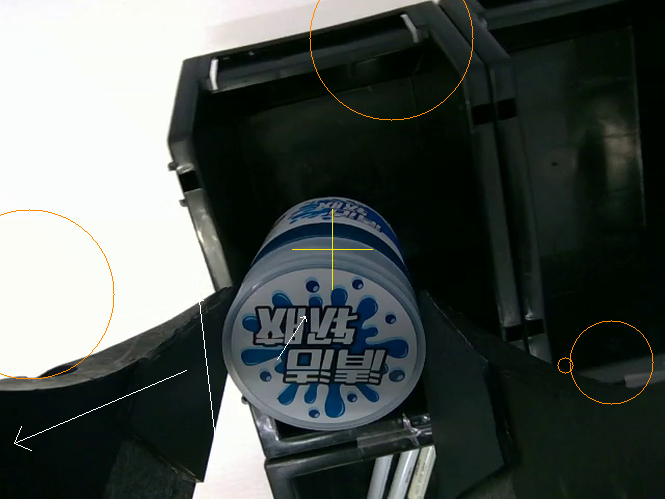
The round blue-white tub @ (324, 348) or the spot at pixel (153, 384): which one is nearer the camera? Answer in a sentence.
Pretty sure it's the spot at pixel (153, 384).
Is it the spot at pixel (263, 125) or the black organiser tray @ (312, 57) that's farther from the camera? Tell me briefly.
Farther: the spot at pixel (263, 125)
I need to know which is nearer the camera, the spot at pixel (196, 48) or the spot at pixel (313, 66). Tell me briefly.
The spot at pixel (313, 66), I think.
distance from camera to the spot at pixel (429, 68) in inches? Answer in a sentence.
I'd estimate 7.2 in.
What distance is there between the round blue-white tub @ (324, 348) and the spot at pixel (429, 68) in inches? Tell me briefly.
Straight line: 5.2 in.
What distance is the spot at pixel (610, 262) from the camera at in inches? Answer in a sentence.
The camera is 9.6 in from the spot at pixel (610, 262).
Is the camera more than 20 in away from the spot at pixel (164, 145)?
nope
